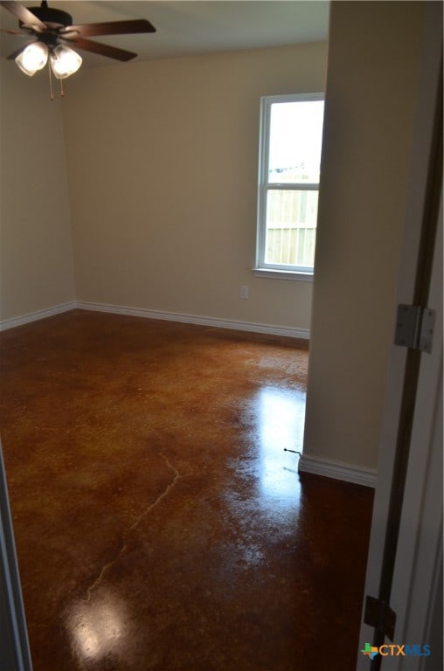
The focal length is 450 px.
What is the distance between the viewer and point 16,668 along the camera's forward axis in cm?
112

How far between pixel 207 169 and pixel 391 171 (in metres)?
2.99

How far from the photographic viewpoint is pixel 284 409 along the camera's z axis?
305 cm

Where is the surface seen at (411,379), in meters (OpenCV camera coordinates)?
(0.44, 0.10, 1.04)

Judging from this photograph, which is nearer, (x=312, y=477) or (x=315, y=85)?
(x=312, y=477)

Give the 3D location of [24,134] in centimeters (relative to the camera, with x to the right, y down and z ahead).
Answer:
(-202, -205, 461)

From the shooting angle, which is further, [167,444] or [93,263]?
[93,263]

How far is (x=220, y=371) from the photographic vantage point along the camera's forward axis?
145 inches

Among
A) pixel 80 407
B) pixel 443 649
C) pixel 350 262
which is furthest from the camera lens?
pixel 80 407

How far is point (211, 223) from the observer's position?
464 centimetres

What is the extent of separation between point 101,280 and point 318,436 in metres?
3.85

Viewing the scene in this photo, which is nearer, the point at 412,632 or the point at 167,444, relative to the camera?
the point at 412,632

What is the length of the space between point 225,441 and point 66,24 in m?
2.59

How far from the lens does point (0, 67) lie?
165 inches

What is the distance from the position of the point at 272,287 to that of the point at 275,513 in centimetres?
287

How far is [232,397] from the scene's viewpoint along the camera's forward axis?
3.22m

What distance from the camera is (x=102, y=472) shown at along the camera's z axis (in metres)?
2.33

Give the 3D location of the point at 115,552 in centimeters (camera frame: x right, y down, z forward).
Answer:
(-43, 87, 180)

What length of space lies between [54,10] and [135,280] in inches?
116

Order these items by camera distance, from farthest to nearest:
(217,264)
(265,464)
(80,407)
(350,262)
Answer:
(217,264) → (80,407) → (265,464) → (350,262)

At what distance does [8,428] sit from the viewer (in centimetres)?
275

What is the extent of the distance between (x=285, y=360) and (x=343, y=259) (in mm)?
2061

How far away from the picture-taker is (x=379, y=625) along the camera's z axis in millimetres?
1180
